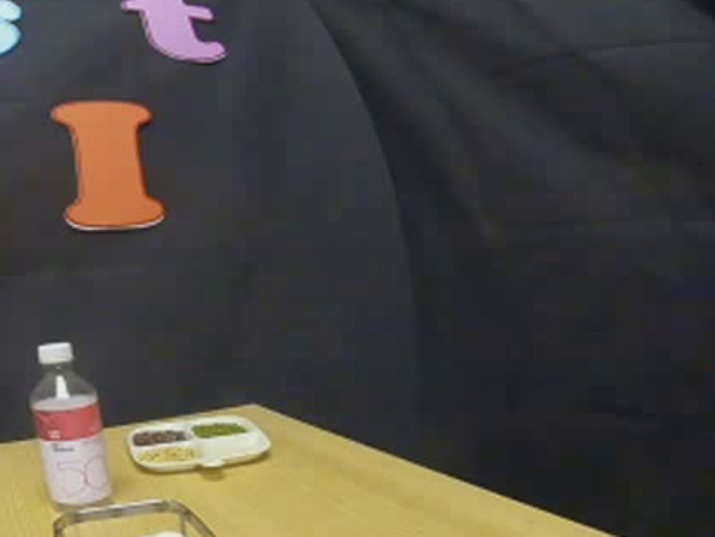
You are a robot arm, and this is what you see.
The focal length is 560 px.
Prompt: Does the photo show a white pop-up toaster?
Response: Nope.

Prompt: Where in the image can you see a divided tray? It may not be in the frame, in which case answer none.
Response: (199, 443)

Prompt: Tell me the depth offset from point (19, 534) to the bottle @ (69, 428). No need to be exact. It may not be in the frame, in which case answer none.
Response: ~0.07 metres.

